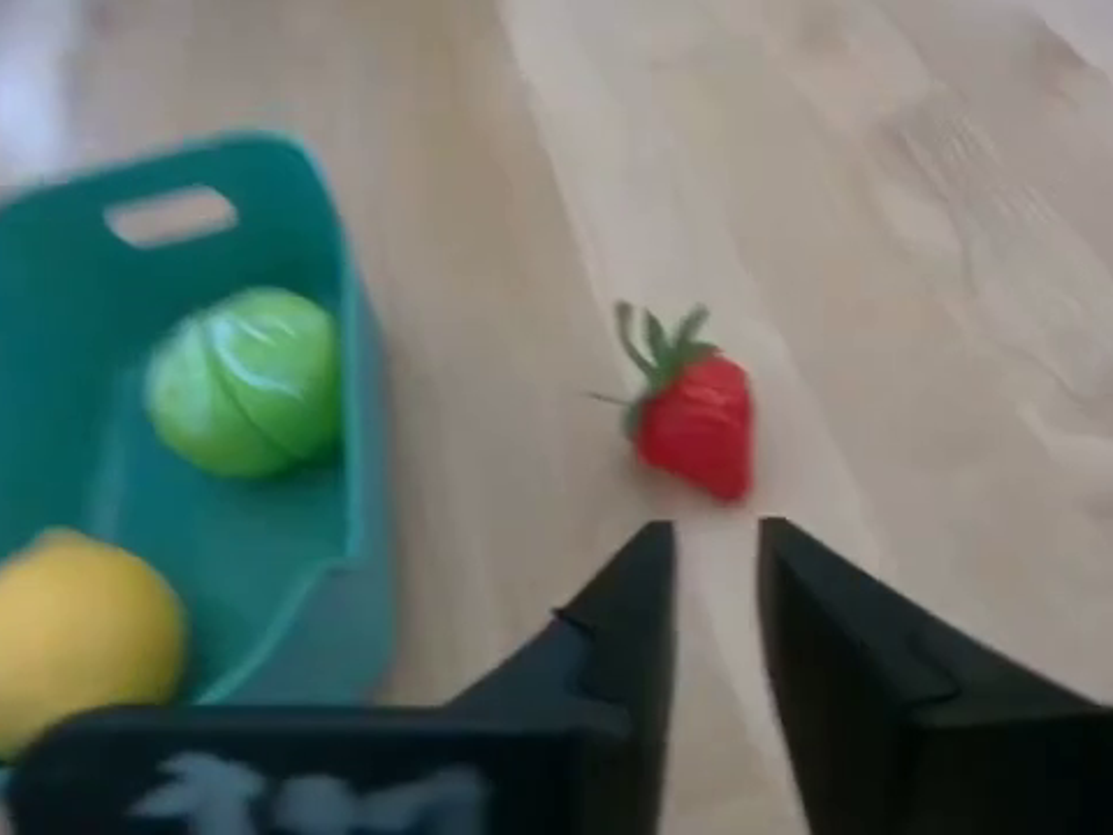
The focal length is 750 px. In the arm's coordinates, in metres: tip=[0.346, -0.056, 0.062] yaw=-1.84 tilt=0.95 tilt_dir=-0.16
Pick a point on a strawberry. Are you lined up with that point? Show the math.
Strawberry: pixel (694, 418)
Where the gripper would land if lowered vertically: (736, 679)
Offset right in the image ≈ -0.005 m
Offset up in the image ≈ 0.052 m
Image right, in the arm's axes = (cos(yaw), sin(yaw)) = (cos(-1.84), sin(-1.84)) = (-0.266, -0.964)
Image up, in the arm's axes = (-sin(yaw), cos(yaw)) = (0.964, -0.266)
Move = offset right * image right + offset up * image up = -0.005 * (-0.266, -0.964) + 0.052 * (0.964, -0.266) = (0.051, -0.009) m
Goal = tip + move = (0.346, -0.056) + (0.051, -0.009) = (0.397, -0.065) m
Length of the move = sqrt(0.051^2 + (-0.009)^2) = 0.052 m
Lined up (within 0.02 m)? 0.052 >= 0.02, so no
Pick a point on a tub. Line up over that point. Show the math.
Tub: pixel (35, 233)
Where the gripper would land if lowered vertically: (736, 679)
Offset right in the image ≈ -0.179 m
Offset up in the image ≈ 0.109 m
Image right, in the arm's axes = (cos(yaw), sin(yaw)) = (cos(-1.84), sin(-1.84)) = (-0.266, -0.964)
Image up, in the arm's axes = (-sin(yaw), cos(yaw)) = (0.964, -0.266)
Move = offset right * image right + offset up * image up = -0.179 * (-0.266, -0.964) + 0.109 * (0.964, -0.266) = (0.153, 0.144) m
Goal = tip + move = (0.346, -0.056) + (0.153, 0.144) = (0.499, 0.088) m
Length of the move = sqrt(0.153^2 + 0.144^2) = 0.210 m
Lined up before the move (within 0.02 m)? 0.210 >= 0.02, so no
